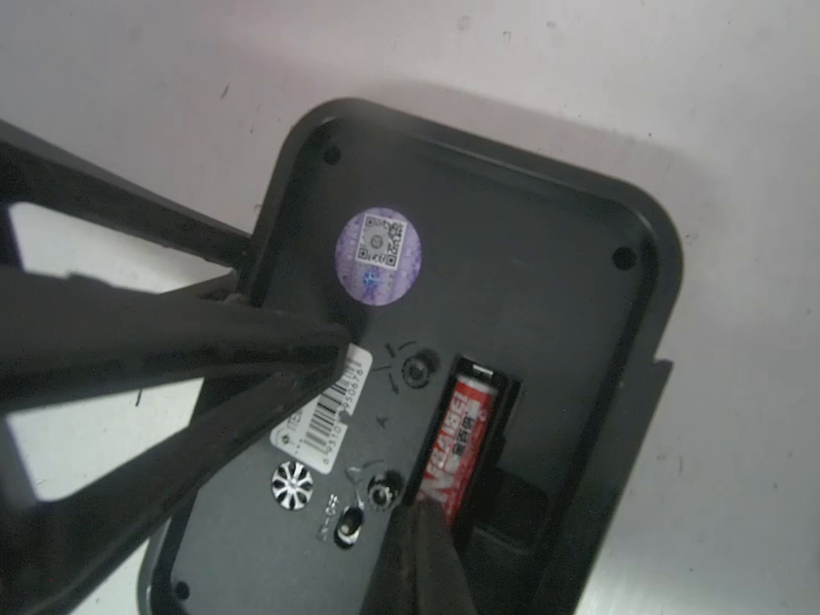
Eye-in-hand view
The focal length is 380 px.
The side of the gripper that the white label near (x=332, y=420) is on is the left.
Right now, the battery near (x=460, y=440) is 3 cm from the gripper tips.
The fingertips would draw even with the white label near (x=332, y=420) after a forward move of 2 cm.
